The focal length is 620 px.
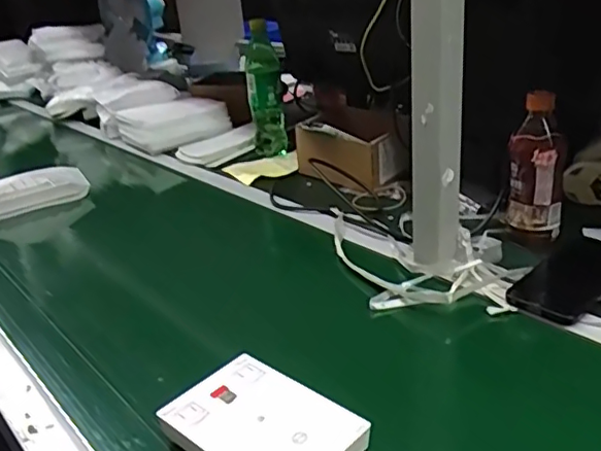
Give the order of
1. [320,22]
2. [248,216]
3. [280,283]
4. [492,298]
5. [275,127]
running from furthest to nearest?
[280,283] → [248,216] → [320,22] → [275,127] → [492,298]

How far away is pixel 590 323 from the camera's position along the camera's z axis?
0.60 m

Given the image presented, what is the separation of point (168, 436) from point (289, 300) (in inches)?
54.83

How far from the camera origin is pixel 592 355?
683 millimetres

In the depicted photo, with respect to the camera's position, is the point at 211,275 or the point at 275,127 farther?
the point at 211,275

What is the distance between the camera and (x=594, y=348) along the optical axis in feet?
2.23

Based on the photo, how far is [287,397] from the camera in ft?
1.65

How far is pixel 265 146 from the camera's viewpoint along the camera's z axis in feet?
3.69

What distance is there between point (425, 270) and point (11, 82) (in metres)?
1.43

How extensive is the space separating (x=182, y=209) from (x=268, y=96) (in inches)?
18.29

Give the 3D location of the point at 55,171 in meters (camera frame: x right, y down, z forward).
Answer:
(-0.469, -0.103, 1.175)

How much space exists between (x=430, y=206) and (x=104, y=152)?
0.85m

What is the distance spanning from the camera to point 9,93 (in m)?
1.72

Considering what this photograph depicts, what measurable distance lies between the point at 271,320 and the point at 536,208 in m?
1.24

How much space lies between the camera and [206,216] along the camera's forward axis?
1526 millimetres

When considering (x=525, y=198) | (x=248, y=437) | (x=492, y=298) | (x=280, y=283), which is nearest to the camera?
(x=248, y=437)

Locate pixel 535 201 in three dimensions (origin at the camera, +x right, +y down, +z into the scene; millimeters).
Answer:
(278, -29, 728)

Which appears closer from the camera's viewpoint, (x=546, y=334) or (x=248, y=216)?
(x=546, y=334)

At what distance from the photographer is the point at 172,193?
1352 millimetres

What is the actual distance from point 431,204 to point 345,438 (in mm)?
304

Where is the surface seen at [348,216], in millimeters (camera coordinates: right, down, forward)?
(67, -12, 854)

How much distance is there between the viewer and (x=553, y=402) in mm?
695
